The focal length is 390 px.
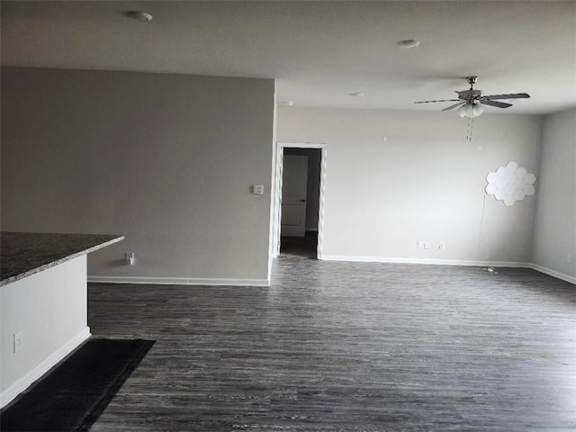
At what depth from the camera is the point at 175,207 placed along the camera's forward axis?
5070 millimetres

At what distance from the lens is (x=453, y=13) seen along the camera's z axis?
2.85 m

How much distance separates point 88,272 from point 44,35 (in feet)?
9.29

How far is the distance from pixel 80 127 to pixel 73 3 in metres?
2.31

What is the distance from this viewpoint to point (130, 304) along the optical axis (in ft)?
14.0

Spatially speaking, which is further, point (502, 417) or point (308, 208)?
point (308, 208)

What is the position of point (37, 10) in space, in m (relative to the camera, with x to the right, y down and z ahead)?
(-1.98, -1.62, 3.06)

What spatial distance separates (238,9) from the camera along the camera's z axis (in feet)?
9.53

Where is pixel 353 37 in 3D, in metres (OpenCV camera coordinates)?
(0.57, -1.56, 3.39)

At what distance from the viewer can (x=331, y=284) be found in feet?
17.8

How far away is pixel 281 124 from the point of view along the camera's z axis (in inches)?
276

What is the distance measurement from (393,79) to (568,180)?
11.9 ft

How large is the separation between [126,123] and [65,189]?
45.3 inches

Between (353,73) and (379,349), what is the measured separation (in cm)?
308

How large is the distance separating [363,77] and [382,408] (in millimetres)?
3713

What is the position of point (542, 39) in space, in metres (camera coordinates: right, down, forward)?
(2.18, -1.52, 3.32)

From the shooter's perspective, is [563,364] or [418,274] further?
[418,274]

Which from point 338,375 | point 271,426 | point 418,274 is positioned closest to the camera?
point 271,426

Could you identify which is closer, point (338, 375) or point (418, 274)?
point (338, 375)

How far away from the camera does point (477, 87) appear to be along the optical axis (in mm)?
4961

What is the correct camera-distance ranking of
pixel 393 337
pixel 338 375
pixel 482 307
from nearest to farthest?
pixel 338 375 → pixel 393 337 → pixel 482 307

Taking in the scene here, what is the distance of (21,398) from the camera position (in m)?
2.40

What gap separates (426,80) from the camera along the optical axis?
4742 millimetres
